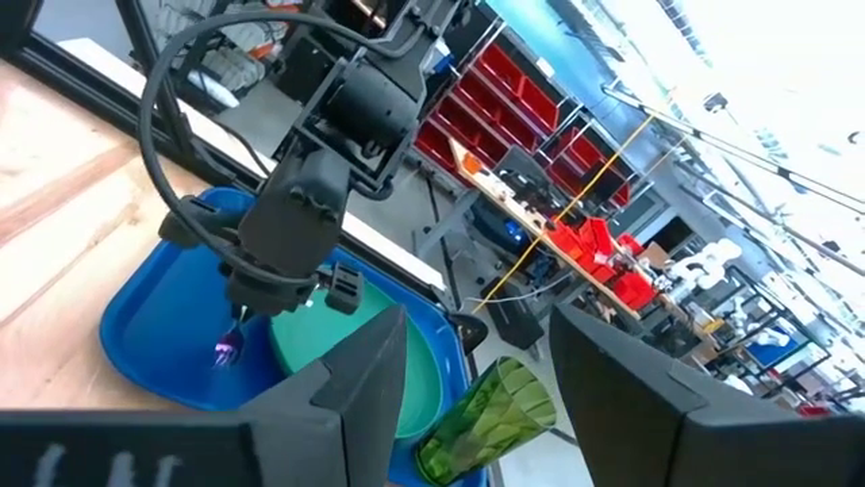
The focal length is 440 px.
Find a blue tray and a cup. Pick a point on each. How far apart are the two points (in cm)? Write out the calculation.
Blue tray: pixel (166, 319), depth ≈ 40.3 cm
Cup: pixel (503, 413), depth ≈ 43.9 cm
Offset in the image plane ≈ 33.3 cm
Depth offset = 43.9 - 40.3 = 3.6 cm
Distance = √(offset in the image plane² + depth offset²) = √(33.3² + 3.6²) = 33.5 cm
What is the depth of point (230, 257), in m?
0.314
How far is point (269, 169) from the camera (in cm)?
73.0
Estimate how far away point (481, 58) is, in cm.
373.4
